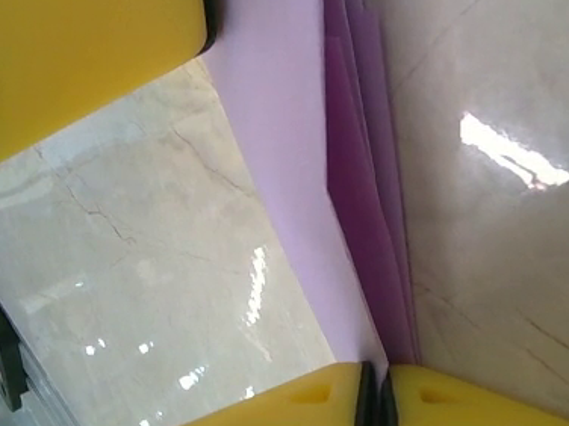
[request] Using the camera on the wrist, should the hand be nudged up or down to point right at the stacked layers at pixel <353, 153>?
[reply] It has to go up to point at the stacked layers at pixel <353, 153>.
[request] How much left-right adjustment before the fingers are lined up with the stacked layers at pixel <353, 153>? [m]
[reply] For the stacked layers at pixel <353, 153>: 0.003 m to the left.
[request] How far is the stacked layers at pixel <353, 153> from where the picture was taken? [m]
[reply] It's 0.080 m away.
